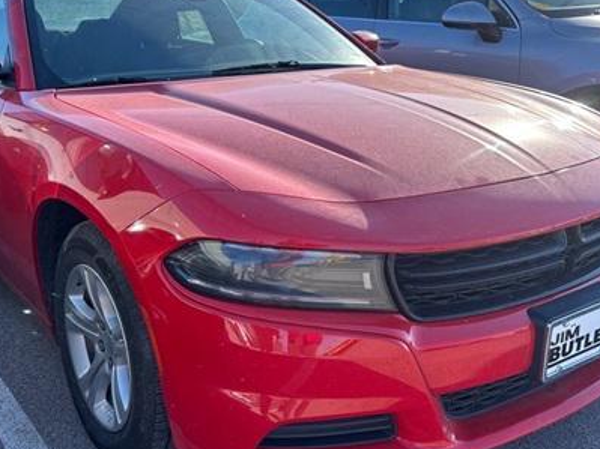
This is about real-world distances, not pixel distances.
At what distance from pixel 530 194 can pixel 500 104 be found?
2.63 feet

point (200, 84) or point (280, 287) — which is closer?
point (280, 287)

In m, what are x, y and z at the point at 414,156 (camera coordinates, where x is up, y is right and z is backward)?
(0.19, 0.31, -2.02)

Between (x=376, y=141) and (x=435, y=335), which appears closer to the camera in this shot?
(x=435, y=335)

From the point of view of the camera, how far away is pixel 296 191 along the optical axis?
1.78 metres

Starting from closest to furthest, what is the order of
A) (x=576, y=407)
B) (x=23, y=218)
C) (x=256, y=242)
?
(x=256, y=242) < (x=576, y=407) < (x=23, y=218)

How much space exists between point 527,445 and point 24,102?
80.9 inches

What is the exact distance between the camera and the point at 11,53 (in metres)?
2.80

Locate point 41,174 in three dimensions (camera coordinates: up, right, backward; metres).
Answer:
(0.16, -0.84, -2.37)

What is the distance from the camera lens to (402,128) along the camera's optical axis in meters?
2.25

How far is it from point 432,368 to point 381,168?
0.53 m

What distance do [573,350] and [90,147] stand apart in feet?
4.81

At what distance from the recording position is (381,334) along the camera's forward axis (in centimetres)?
171

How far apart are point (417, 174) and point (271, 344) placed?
59cm

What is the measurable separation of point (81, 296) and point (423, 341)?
115cm

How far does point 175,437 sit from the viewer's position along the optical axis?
193 cm

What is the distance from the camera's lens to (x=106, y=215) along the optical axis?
78.6 inches

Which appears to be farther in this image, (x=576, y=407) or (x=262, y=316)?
(x=576, y=407)

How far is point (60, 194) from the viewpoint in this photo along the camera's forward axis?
2244 mm

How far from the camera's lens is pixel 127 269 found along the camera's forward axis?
6.33 ft

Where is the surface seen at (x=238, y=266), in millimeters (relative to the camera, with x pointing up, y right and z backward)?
(-99, -145, -1727)

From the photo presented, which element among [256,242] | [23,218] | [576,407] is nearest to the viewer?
[256,242]

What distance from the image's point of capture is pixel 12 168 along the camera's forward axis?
8.50 feet
